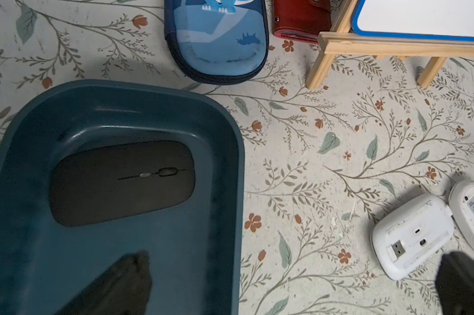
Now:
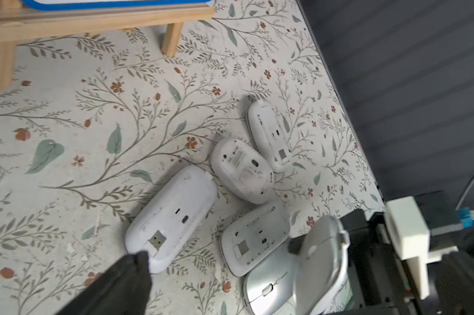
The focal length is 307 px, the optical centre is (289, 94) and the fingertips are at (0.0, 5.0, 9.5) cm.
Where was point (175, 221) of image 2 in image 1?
[414, 239]
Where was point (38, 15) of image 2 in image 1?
[359, 38]
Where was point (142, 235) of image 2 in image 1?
[387, 237]
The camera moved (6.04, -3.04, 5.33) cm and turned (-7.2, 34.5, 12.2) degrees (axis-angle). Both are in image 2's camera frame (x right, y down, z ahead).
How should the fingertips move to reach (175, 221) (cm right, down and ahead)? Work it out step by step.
Match in image 1: (414, 239)
Lens distortion: small
Without the rotation = (414, 239) rotated by (7.2, -34.5, -12.2) degrees = (243, 178)
Parallax in x = 243 - 175 = 68 px
Pixels from centre = 243 - 289 = -46 px
Depth = (focal length * move right - pixels from centre * move ahead) / parallax = (307 * 6.04 - (-46) * 5.33) / 68 = (1854.28 - (-245.18)) / 68 = 2099.46 / 68 = 30.9 cm
Right of the camera ~ -11.5 cm
Down from the camera ~ 12.0 cm
Offset = (right, down, depth) - fingertips = (-11.5, 12.0, 30.9) - (0.0, 5.0, 9.5) = (-11.5, 7.0, 21.4) cm
Between the fingers? no
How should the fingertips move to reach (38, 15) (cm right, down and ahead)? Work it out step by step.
Match in image 1: (359, 38)
Lens distortion: small
Without the rotation = (359, 38) rotated by (7.2, -34.5, -12.2) degrees = (147, -2)
Parallax in x = 147 - 38 = 109 px
Pixels from centre = 147 - 289 = -142 px
Depth = (focal length * move right - pixels from centre * move ahead) / parallax = (307 * 6.04 - (-142) * 5.33) / 109 = (1854.28 - (-756.86)) / 109 = 2611.14 / 109 = 24.0 cm
Right of the camera ~ -19.7 cm
Down from the camera ~ -5.8 cm
Offset = (right, down, depth) - fingertips = (-19.7, -5.8, 24.0) - (0.0, 5.0, 9.5) = (-19.7, -10.8, 14.5) cm
Between the fingers? no
